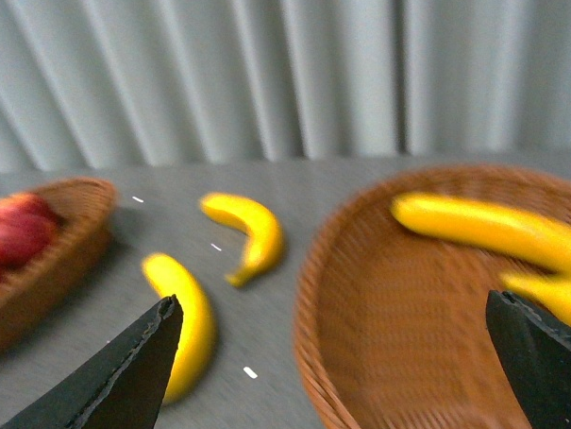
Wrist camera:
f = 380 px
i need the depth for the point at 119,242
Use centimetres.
51.4
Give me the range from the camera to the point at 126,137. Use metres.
0.733
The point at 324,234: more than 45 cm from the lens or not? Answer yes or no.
no
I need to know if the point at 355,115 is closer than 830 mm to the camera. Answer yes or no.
yes
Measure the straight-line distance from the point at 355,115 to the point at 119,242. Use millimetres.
414
